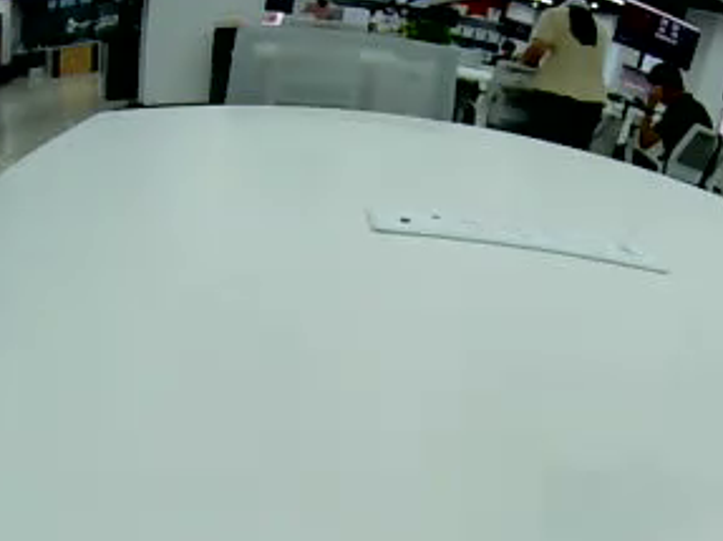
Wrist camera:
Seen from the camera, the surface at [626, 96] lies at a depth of 158 inches.
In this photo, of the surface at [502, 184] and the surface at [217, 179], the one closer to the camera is the surface at [217, 179].
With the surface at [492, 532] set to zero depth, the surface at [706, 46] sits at 201 inches.
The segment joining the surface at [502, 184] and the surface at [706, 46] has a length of 267 inches.
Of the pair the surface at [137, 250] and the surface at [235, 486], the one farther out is the surface at [137, 250].
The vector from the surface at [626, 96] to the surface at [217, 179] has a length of 175 inches.
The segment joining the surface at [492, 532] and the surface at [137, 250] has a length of 12 inches.
